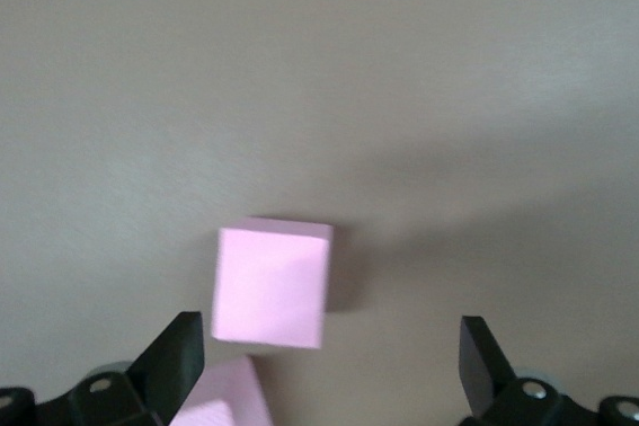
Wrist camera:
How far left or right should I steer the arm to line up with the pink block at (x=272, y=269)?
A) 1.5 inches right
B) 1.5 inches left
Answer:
B
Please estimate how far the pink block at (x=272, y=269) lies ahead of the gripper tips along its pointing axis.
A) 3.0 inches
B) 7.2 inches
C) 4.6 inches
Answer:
A
